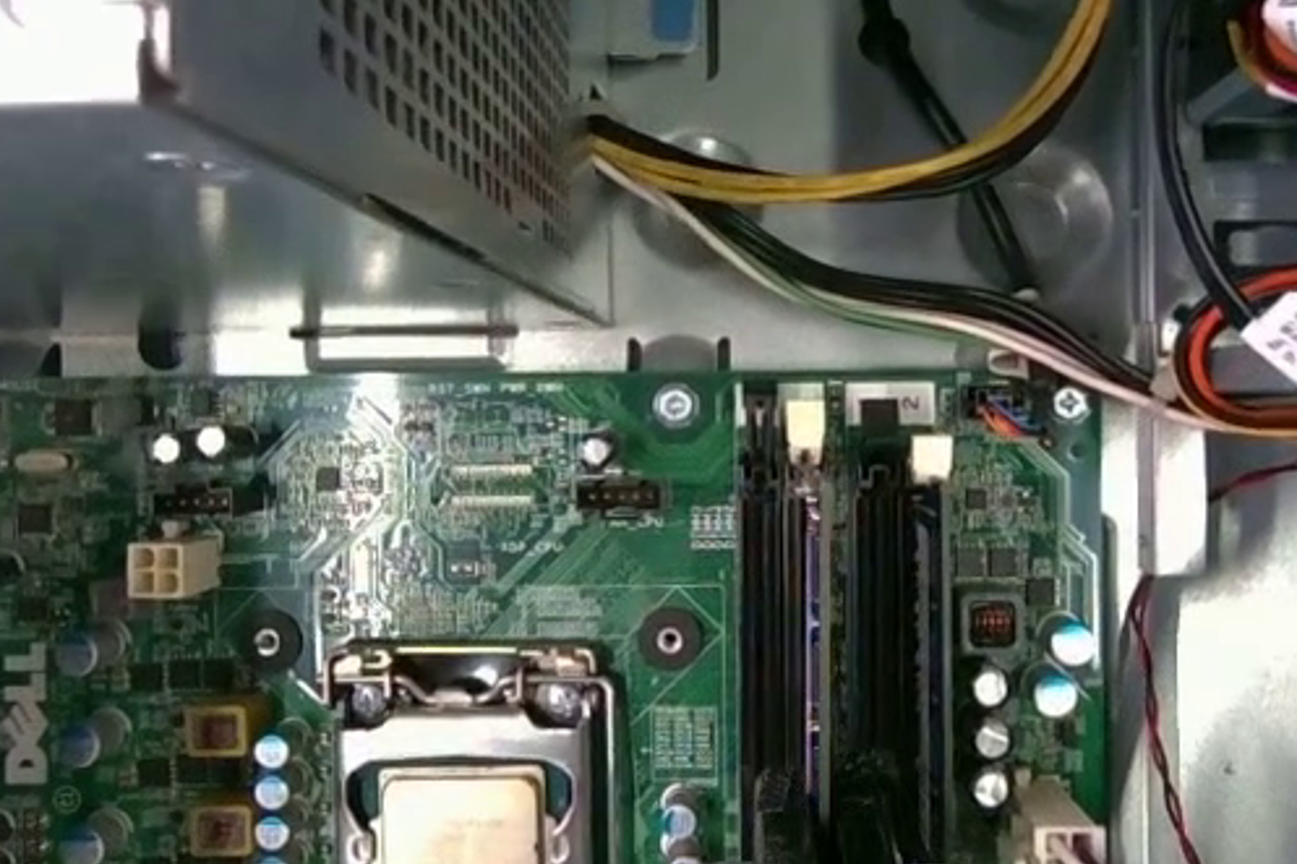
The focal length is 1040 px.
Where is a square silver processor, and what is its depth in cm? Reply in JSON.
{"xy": [460, 831], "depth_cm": 18.5}
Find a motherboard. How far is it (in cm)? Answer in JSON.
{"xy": [317, 669], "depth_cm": 19.1}
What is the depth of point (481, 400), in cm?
19.2
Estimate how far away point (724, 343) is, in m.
0.200
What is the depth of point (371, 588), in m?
0.191
